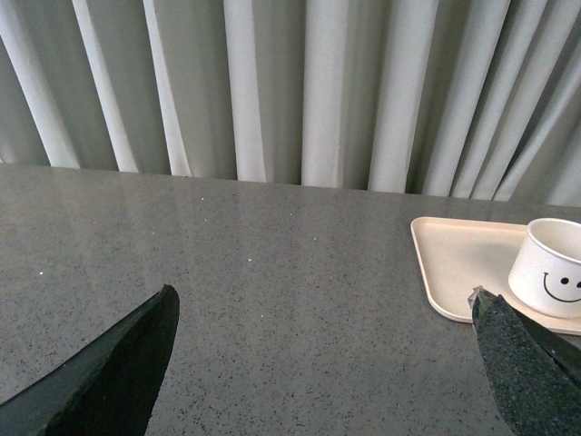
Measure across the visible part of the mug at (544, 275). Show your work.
Actual size: about 11.3 cm
Edges: (544, 218), (544, 313)
Size in the image = 313 - 218 = 95 px
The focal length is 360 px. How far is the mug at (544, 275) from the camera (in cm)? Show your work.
Depth = focal length * actual size / size in the image = 360 * 11.3 / 95 = 42.8 cm
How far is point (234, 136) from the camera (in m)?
0.69
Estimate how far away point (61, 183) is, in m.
0.73
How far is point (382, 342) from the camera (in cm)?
39.2
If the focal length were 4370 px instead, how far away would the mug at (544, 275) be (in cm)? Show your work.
Depth = focal length * actual size / size in the image = 4370 * 11.3 / 95 = 519.8 cm
